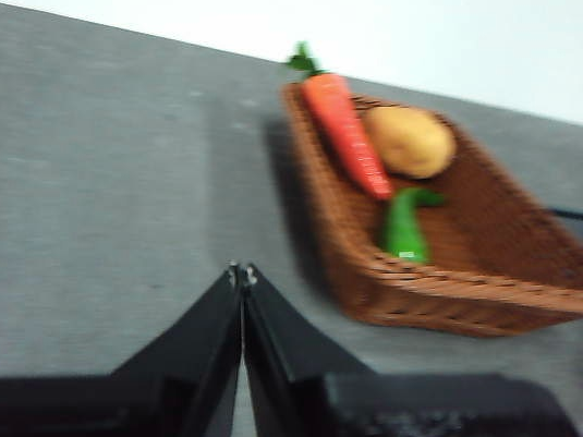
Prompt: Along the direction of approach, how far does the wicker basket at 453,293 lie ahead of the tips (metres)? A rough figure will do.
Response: Roughly 0.11m.

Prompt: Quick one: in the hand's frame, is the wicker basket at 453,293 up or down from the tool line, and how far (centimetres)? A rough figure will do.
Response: Move 8cm down.

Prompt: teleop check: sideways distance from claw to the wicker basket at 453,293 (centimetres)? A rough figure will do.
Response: Something like 11cm right.

